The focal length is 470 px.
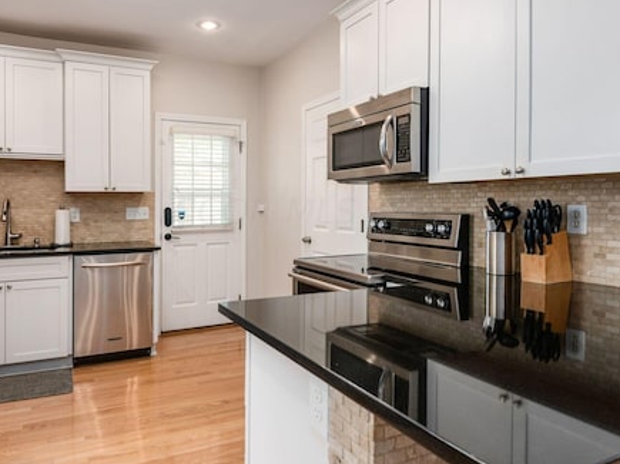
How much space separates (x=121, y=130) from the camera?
12.5 ft

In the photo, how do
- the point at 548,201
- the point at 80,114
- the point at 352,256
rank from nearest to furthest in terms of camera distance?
the point at 548,201
the point at 352,256
the point at 80,114

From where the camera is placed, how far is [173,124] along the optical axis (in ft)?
14.3

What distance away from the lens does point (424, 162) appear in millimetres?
2321

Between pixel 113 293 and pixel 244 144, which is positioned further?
pixel 244 144

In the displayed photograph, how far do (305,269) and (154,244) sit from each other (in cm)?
205

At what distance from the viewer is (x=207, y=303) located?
4.65 m

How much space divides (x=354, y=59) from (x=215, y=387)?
89.5 inches

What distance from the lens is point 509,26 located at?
6.18ft

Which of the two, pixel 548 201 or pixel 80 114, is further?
pixel 80 114

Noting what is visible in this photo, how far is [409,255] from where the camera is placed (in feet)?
8.73

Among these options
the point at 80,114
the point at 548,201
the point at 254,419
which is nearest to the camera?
the point at 254,419

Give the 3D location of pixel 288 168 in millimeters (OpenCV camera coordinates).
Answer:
(-202, -577, 4279)

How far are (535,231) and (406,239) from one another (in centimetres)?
79

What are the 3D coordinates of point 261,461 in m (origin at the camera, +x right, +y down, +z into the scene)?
(-0.14, 0.65, 1.36)

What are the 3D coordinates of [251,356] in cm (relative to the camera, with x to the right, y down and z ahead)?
(-18, 37, 142)

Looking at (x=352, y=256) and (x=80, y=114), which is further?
(x=80, y=114)

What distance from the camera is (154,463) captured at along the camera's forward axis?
2.25 meters

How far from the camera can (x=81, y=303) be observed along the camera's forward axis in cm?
347

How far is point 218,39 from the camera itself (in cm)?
393

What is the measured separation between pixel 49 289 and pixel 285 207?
207 centimetres

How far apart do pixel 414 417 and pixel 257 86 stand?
451 cm

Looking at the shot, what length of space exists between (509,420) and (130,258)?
11.1 feet
